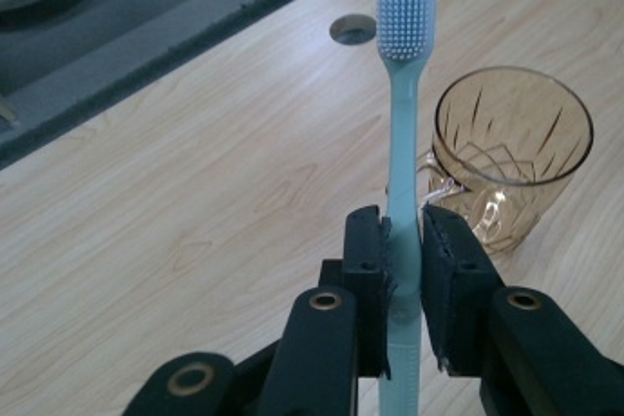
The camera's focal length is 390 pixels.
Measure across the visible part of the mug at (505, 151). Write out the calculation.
Real span ≈ 7.7 cm
Opposite edges: (439, 100), (559, 194)
Span in pixels = √((559 − 439)² + (194 − 100)²) = 152 px
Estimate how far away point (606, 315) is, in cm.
24.5
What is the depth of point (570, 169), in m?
0.18
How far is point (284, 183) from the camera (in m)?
0.31
